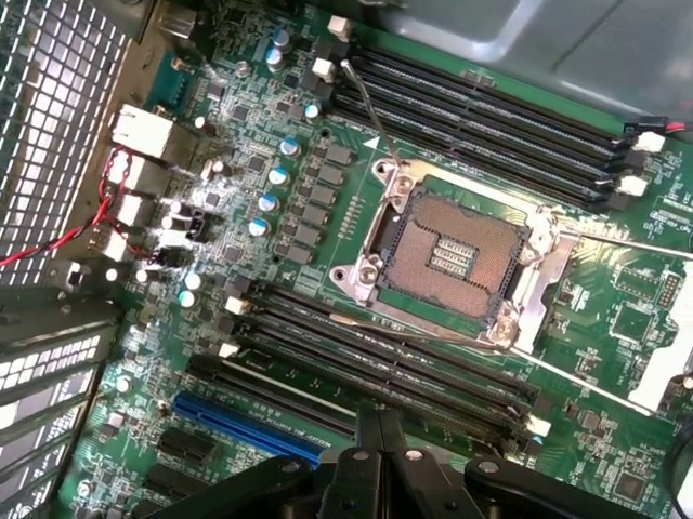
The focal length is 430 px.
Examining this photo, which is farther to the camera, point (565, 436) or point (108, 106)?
point (565, 436)

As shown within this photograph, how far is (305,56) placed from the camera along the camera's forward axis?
8.21 inches

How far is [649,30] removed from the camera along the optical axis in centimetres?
14.5

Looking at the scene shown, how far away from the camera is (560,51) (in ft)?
0.570

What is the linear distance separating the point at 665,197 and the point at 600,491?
14.5 cm

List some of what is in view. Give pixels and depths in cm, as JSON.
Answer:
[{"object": "open CPU socket", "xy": [455, 253], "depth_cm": 20.7}]

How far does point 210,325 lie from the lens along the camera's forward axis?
0.214 meters

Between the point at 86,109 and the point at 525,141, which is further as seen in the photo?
the point at 525,141

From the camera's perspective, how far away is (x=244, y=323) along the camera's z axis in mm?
199

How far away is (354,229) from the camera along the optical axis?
0.209m

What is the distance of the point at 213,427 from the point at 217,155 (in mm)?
134

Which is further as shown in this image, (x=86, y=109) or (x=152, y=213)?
(x=152, y=213)

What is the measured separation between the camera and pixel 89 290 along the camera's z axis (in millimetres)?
207

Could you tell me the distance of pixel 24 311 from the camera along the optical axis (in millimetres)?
171

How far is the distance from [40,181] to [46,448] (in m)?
0.126

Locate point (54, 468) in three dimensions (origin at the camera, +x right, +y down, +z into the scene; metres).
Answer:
(-0.146, 0.103, 0.212)

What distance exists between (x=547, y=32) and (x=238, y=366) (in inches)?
7.25

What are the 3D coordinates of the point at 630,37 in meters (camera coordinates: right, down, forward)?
(0.102, -0.082, 0.152)
